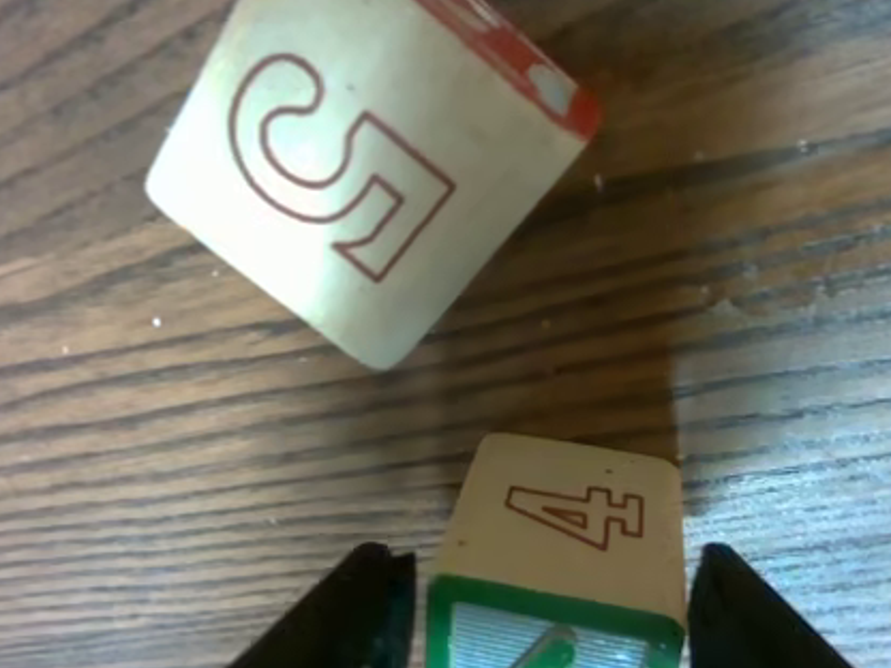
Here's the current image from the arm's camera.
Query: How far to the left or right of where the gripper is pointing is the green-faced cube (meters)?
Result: Right 0.005 meters
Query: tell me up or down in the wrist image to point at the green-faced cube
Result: Up
